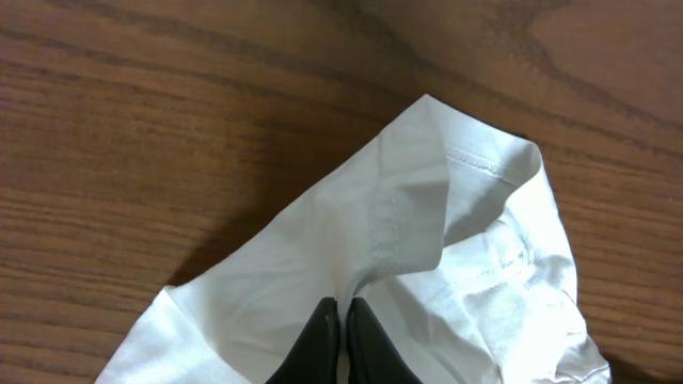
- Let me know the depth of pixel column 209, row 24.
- ~15.2 cm
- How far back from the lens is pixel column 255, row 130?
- ~15.1 cm
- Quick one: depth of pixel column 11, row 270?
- ~14.0 cm
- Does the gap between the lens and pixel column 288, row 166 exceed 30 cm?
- Nope
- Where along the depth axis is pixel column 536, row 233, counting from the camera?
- ~15.3 cm
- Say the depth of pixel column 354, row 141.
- ~15.4 cm
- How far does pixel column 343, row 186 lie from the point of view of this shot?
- ~14.8 cm
